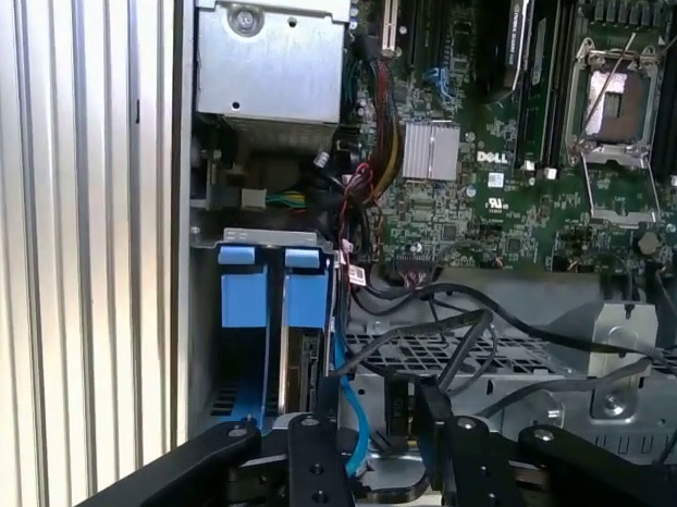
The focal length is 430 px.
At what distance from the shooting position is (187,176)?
7.37 inches

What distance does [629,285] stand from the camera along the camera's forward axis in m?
0.382

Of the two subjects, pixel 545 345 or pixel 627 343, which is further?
pixel 545 345

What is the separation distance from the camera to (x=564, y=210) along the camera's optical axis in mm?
368

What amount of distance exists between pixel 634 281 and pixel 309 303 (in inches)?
13.00

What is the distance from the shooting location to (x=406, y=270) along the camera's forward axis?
353 millimetres

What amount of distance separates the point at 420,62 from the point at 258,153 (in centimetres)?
14.4

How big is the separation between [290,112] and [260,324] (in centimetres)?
10.0

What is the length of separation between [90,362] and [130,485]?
316mm

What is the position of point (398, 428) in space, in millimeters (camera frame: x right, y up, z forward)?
(22, -64, 155)

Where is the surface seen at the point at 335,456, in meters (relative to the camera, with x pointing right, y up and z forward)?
(-0.001, -0.044, 0.092)

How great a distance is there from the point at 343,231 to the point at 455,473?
0.222m

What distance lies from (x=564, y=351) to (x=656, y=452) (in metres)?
0.099

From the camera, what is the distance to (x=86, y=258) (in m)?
0.342

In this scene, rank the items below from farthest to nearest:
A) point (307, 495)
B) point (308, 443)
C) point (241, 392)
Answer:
point (241, 392) → point (308, 443) → point (307, 495)

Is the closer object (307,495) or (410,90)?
(307,495)

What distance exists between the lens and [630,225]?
34.5 cm

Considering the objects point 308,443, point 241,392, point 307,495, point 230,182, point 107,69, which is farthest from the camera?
point 107,69

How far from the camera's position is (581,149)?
0.357 m

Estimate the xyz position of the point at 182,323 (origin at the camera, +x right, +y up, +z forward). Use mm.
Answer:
(-71, -32, 195)

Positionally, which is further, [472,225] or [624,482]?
[472,225]

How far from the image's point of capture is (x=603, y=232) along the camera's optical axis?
0.375m

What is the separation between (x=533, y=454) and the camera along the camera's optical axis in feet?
0.333
